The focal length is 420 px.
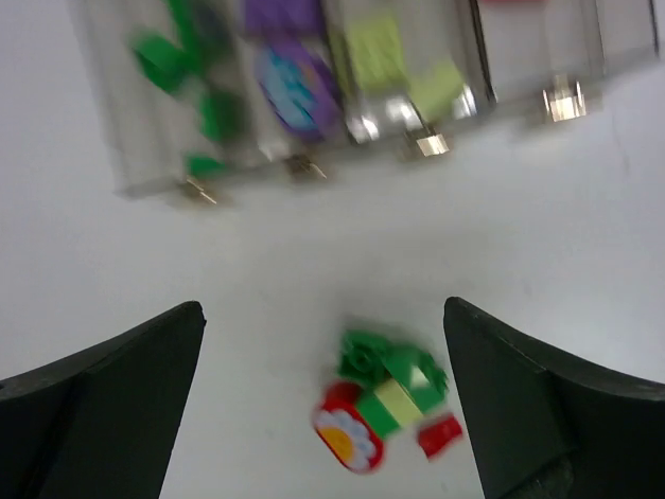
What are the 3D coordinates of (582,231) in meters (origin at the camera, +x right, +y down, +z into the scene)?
(0.164, -0.012, 0.271)

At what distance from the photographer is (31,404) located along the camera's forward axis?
6.7 centimetres

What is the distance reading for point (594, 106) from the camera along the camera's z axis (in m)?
0.26

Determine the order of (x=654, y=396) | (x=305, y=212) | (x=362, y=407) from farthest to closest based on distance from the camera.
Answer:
(x=305, y=212)
(x=362, y=407)
(x=654, y=396)

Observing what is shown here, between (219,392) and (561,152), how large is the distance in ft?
1.07

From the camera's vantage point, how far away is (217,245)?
0.34 metres

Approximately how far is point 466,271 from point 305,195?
12.9 cm

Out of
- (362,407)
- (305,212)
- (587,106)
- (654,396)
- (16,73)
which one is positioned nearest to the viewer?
(654,396)

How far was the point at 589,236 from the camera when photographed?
270 mm

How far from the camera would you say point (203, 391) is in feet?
1.21

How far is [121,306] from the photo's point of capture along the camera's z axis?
376mm

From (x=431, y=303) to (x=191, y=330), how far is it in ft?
0.67

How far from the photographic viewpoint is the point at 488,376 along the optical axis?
0.344 feet

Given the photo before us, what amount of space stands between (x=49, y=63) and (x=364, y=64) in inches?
10.64

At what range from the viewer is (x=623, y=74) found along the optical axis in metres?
0.25

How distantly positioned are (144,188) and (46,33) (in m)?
0.15

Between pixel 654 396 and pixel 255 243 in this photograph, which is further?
pixel 255 243

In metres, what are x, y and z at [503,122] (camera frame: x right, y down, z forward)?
(0.112, -0.083, 0.273)

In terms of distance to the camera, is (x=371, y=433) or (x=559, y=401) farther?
(x=371, y=433)

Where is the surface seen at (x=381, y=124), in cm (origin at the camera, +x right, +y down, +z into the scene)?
(3.4, -8.7, 29.1)

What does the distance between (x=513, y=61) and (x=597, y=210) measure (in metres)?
0.11

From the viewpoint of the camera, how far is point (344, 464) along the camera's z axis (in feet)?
1.01

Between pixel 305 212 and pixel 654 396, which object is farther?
pixel 305 212
